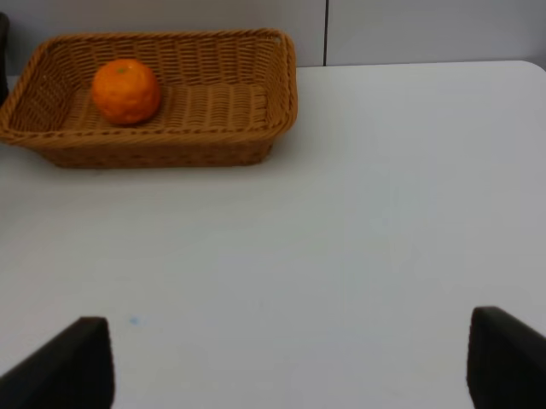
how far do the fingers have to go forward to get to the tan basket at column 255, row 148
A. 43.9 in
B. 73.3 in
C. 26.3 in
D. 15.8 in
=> D.
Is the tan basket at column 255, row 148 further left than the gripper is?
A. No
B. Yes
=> B.
